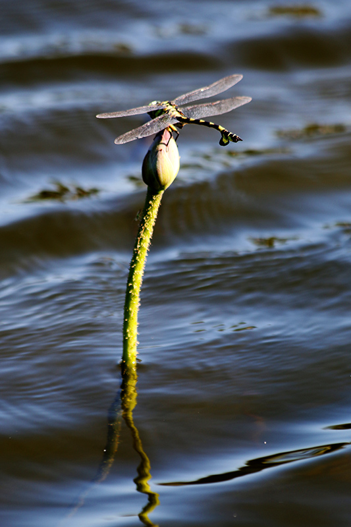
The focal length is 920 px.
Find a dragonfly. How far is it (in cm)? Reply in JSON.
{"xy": [184, 114], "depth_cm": 49.7}
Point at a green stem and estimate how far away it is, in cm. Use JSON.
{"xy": [137, 278], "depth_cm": 48.5}
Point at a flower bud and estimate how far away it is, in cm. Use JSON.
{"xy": [161, 162], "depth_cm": 45.8}
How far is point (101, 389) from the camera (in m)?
0.55
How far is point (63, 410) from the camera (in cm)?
53.1
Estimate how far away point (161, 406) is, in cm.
53.3
